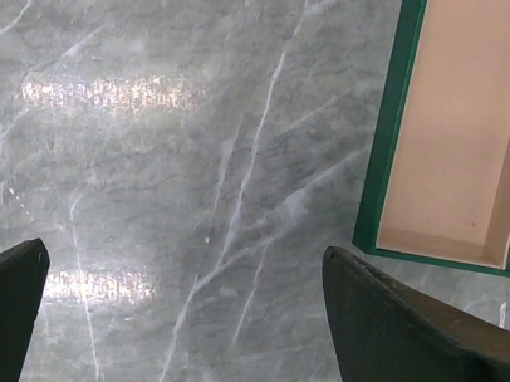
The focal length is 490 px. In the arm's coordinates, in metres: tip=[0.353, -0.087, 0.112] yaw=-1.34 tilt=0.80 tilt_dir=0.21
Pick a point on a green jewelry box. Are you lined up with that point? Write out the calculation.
Green jewelry box: pixel (486, 175)
Going straight down, the gripper lands at: (186, 215)
Offset right in the image ≈ 0.147 m
Offset up in the image ≈ 0.023 m
Image right, in the arm's axes = (cos(yaw), sin(yaw)) = (cos(-1.34), sin(-1.34)) = (0.229, -0.973)
Image up, in the arm's axes = (-sin(yaw), cos(yaw)) = (0.973, 0.229)
Move = offset right × image right + offset up × image up = 0.147 × (0.229, -0.973) + 0.023 × (0.973, 0.229) = (0.056, -0.138) m
Goal = tip + move = (0.353, -0.087) + (0.056, -0.138) = (0.409, -0.225) m
Length of the move = √(0.056² + (-0.138)²) = 0.149 m
Lined up (within 0.02 m)? 0.149 ≥ 0.02, so no
